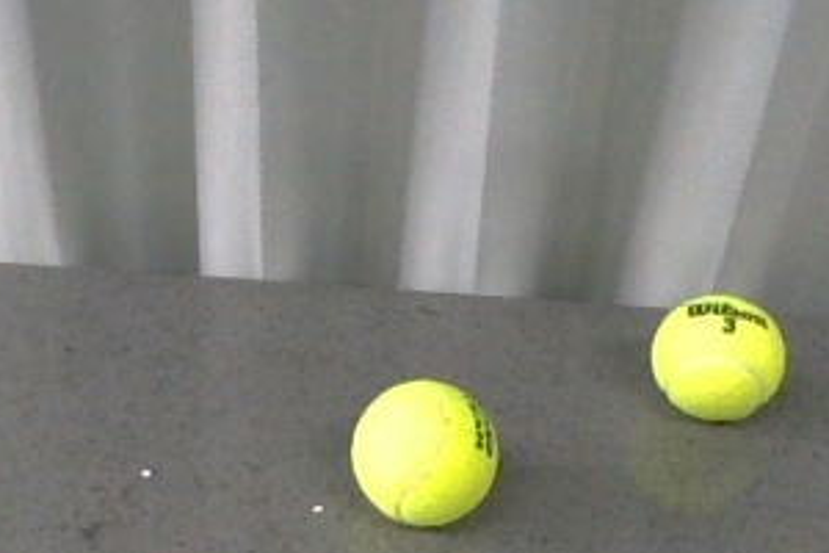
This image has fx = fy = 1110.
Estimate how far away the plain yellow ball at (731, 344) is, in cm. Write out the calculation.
Real size: about 6.9 cm
Opposite edges: (673, 402), (765, 311)
Size in pixels = sqrt((765 - 673)^2 + (402 - 311)^2) = 129 px
Depth = focal length * real size / size in pixels = 1110 * 6.9 / 129 = 59.4 cm
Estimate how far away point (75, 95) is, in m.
0.676
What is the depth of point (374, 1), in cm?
63.6
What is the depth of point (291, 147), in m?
0.676
